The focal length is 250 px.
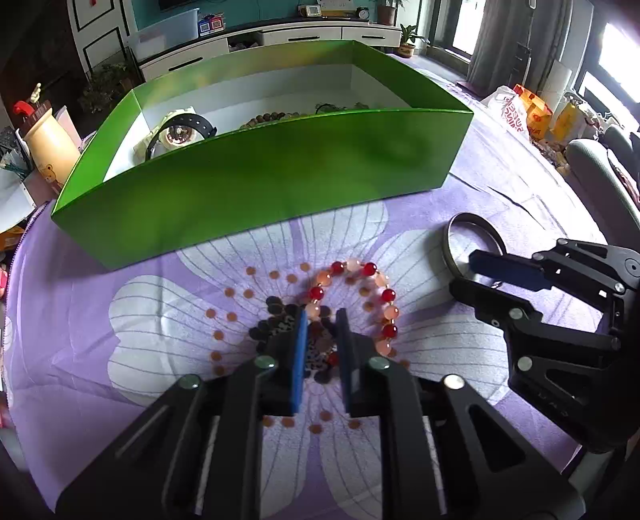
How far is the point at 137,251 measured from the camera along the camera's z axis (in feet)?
0.44

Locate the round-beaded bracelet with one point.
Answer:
(359, 303)

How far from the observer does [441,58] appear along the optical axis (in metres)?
1.75

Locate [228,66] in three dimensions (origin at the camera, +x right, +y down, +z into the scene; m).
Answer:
(-0.104, -0.211, 0.203)

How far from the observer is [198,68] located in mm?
191

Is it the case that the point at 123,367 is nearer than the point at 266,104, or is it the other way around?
the point at 123,367

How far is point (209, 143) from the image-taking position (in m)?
0.09

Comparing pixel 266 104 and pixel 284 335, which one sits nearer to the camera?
pixel 284 335

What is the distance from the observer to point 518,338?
77 mm

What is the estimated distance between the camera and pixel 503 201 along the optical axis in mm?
179

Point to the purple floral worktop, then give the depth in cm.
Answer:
(120,319), 12.3 cm

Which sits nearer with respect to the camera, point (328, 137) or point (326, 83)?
point (328, 137)

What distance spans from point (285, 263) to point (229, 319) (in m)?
0.05

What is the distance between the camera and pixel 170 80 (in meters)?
0.19

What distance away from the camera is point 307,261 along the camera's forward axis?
0.485ft

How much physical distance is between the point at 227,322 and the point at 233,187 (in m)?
0.07

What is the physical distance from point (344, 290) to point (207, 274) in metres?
0.09

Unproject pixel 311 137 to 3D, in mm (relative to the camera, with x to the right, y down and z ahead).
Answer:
(-4, -56, 110)

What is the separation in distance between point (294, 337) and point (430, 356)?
0.08 m
